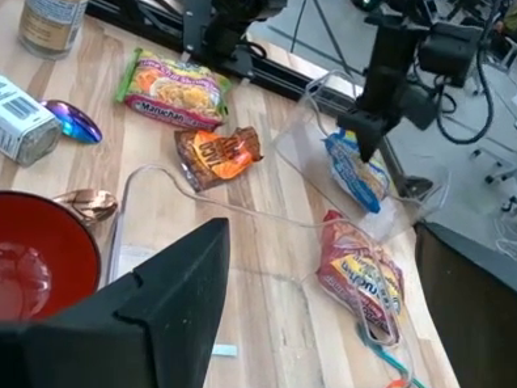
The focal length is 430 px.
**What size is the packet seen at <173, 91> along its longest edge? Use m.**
roughly 0.133m

